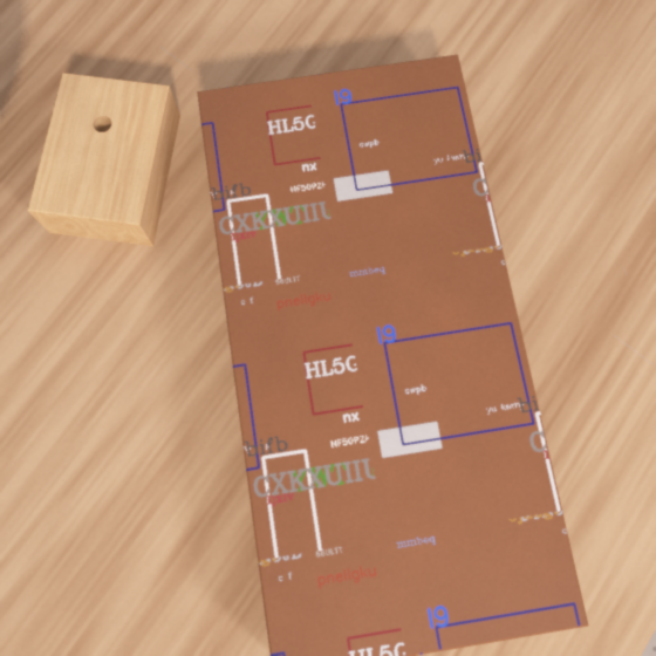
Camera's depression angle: 76 deg
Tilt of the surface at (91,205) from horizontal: 0 deg
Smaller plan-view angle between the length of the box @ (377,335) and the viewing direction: 8 deg
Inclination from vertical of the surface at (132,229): 1 deg
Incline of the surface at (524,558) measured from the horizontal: 0 deg
